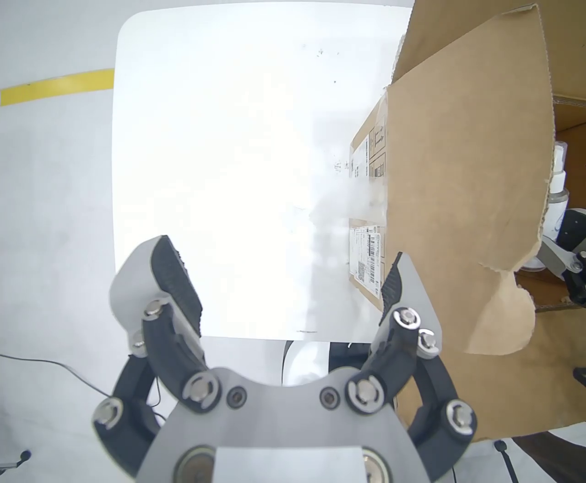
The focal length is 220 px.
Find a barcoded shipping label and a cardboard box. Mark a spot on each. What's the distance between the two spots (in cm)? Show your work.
Barcoded shipping label: pixel (365, 240), depth ≈ 29.4 cm
Cardboard box: pixel (467, 110), depth ≈ 14.1 cm
Offset across the image ≈ 9.1 cm
Depth offset = 29.4 - 14.1 = 15.3 cm
Distance = √(offset across the image² + depth offset²) = √(9.1² + 15.3²) = 17.8 cm
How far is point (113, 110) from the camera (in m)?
0.38
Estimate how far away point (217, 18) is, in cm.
35.7
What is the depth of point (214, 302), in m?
0.40
